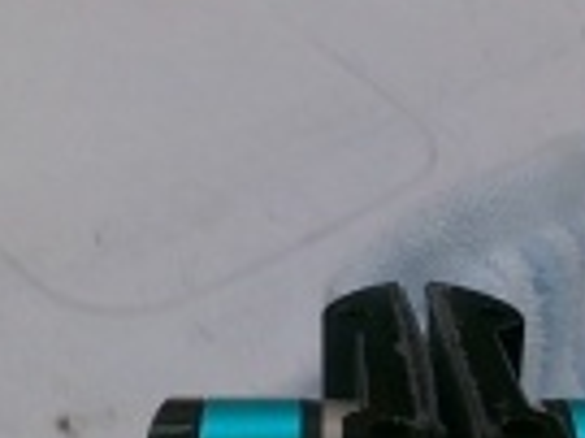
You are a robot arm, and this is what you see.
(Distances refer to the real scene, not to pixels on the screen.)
Q1. Measure the straight-line distance from the point at column 565, row 266 to the point at column 288, row 258. Use a full sentence.
A1. The point at column 288, row 258 lies at a distance from the point at column 565, row 266 of about 8.8 cm.

Q2. Please tell me the depth of the point at column 197, row 71 as seen from the camera. Use a full sentence.
A2. Along the camera's viewing axis, the point at column 197, row 71 is 30.9 cm out.

Q3. Estimate depth: the point at column 32, row 210. Use a full sentence.
A3. Relative to the camera, the point at column 32, row 210 sits at a depth of 24.4 cm.

Q4. Range to the point at column 36, row 106? Use a full sentence.
A4. The point at column 36, row 106 lies at roughly 27.8 cm from the camera.

